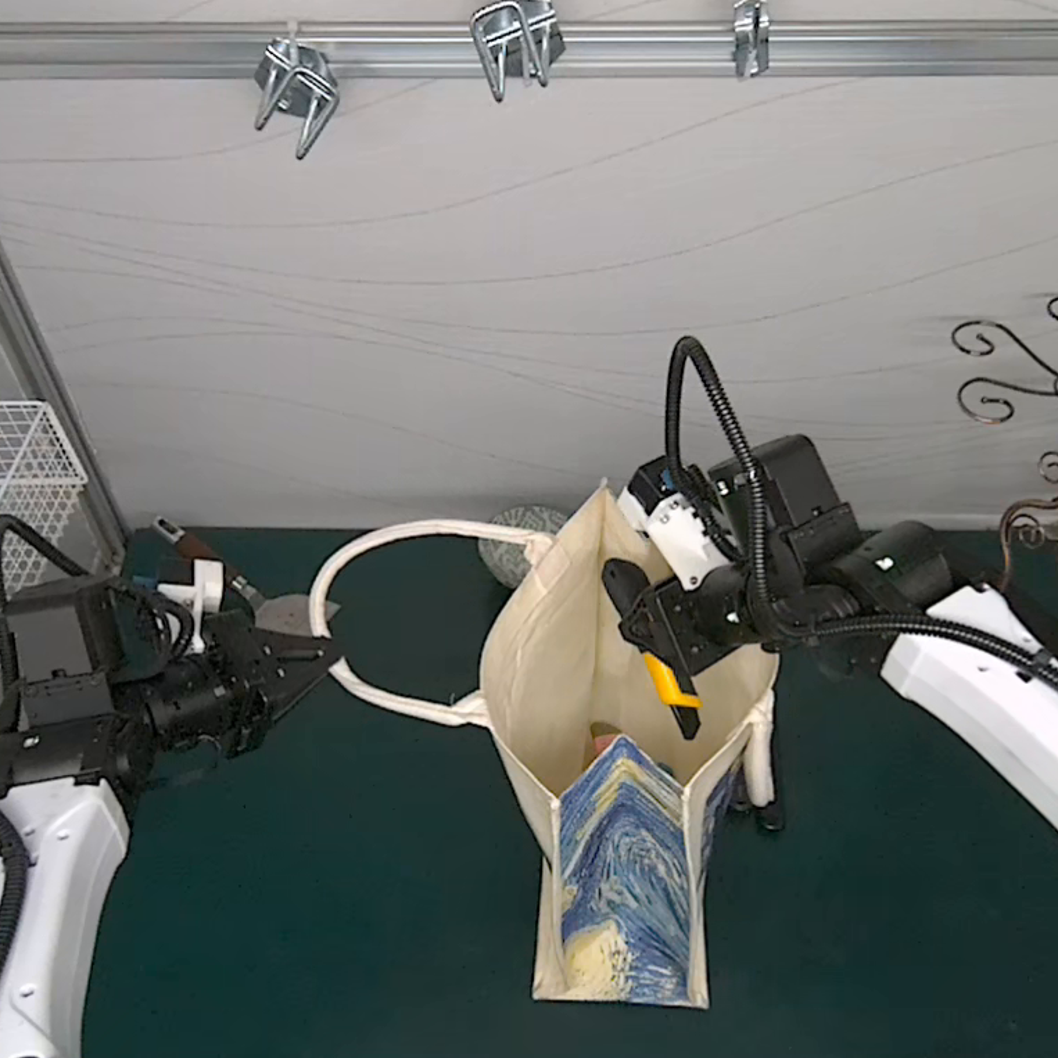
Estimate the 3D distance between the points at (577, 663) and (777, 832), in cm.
25.7
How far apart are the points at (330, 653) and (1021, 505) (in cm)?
71.7
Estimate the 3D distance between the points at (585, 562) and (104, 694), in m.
0.393
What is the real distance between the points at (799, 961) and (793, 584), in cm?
43.9
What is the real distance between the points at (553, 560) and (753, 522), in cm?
25.0
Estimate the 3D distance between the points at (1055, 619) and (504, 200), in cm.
74.9
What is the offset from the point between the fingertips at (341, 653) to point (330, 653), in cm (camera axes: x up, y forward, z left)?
0.0, -1.0, 0.6
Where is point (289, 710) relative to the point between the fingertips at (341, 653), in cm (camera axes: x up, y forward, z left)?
-4.0, -4.1, 2.9
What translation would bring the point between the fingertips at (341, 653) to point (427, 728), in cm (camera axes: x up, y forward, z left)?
-5.3, -4.2, -7.1
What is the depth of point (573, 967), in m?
0.875
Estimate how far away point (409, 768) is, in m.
0.736
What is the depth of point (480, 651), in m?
0.768
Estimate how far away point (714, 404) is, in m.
0.594
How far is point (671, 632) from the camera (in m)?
0.700
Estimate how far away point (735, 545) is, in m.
0.631
